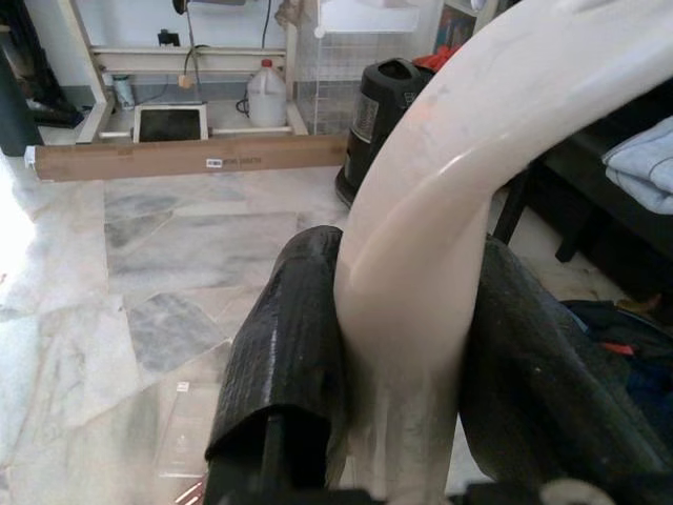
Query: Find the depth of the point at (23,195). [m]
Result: 1.300 meters
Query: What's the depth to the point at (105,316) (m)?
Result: 0.972 meters
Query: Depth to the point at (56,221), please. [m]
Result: 1.215 meters
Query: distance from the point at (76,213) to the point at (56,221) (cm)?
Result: 5.7 centimeters
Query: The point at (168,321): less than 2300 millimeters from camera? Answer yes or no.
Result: yes
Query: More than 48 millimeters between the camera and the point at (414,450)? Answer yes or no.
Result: yes
